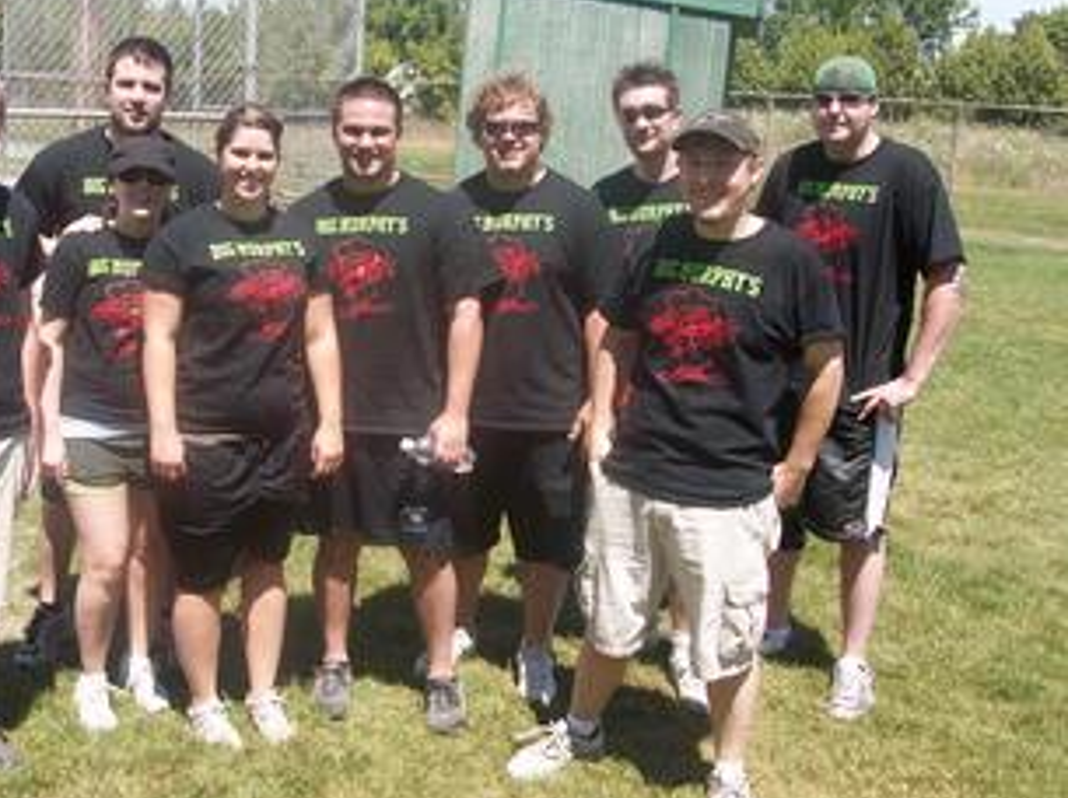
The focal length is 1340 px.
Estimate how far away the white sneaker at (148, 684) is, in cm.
382.9
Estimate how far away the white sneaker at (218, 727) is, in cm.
362.1
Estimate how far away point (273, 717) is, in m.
3.613
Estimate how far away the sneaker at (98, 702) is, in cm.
373.5
